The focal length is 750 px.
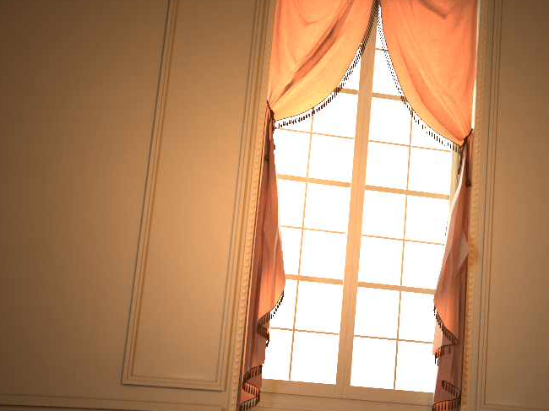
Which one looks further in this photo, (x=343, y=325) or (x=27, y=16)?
(x=343, y=325)

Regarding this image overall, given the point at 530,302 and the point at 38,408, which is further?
the point at 530,302

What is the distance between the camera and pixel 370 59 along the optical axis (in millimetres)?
4916

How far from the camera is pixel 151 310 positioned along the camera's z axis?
406cm

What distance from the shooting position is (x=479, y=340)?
4.35 metres

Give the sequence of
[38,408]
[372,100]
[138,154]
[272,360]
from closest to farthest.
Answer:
1. [38,408]
2. [138,154]
3. [272,360]
4. [372,100]

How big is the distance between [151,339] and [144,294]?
25 cm

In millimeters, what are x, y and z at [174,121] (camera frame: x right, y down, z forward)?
(-564, -470, 4286)

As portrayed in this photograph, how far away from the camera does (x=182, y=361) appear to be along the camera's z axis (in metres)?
4.09

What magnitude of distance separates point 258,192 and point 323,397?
50.7 inches

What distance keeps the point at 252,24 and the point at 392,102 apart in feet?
3.41

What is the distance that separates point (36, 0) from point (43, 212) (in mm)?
1090

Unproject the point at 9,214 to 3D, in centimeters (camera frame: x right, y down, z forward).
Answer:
(-129, 5, 372)

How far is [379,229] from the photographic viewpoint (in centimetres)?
472

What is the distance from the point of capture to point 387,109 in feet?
16.0

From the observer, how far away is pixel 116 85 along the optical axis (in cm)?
415

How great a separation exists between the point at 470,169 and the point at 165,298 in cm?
202

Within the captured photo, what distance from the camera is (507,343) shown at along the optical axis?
14.2ft

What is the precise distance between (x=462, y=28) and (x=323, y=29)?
909 millimetres

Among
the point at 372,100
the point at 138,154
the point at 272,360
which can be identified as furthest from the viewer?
the point at 372,100

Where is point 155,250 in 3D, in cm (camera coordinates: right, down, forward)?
(-65, 25, 412)

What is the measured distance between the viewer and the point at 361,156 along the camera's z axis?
4.78m

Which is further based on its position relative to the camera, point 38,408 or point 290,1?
point 290,1
